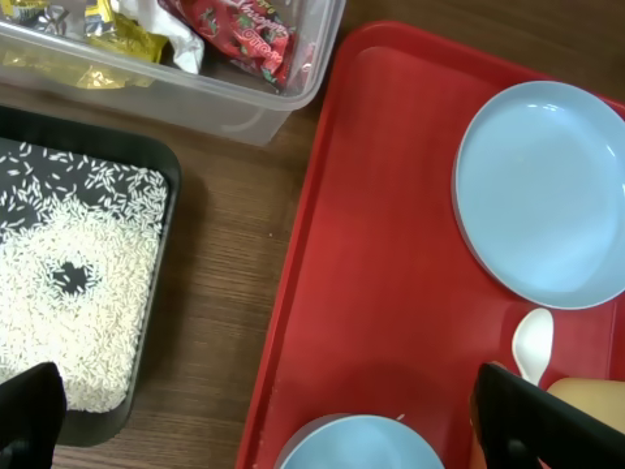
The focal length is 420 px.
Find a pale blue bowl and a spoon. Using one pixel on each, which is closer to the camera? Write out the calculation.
Pale blue bowl: at (344, 442), depth ≈ 29.4 cm
Spoon: at (535, 330), depth ≈ 32.4 cm
Depths: 29.4 < 32.4
Closer to the camera: pale blue bowl
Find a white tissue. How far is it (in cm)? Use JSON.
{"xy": [190, 43], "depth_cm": 29.3}
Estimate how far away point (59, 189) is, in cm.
28.7
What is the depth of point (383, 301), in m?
0.318
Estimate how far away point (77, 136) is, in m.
0.271
